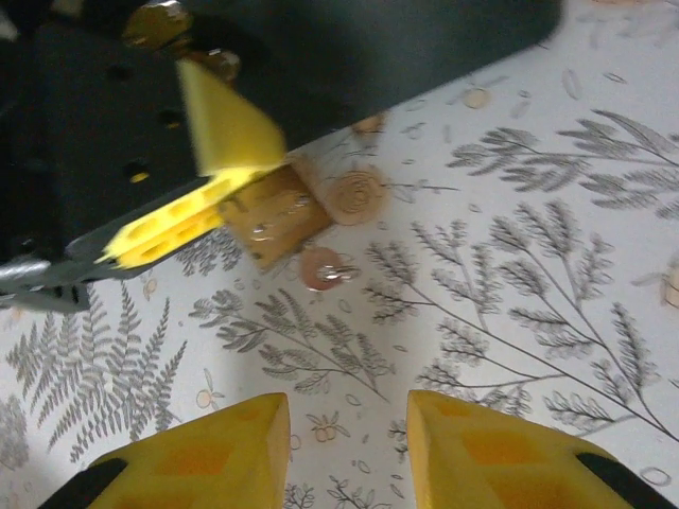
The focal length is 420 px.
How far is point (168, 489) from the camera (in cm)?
5.8
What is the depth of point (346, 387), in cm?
16.2
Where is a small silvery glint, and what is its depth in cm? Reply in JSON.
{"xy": [337, 270], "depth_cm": 17.8}
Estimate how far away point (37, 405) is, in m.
0.243
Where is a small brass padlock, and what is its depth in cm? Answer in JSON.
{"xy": [275, 217], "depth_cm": 13.1}
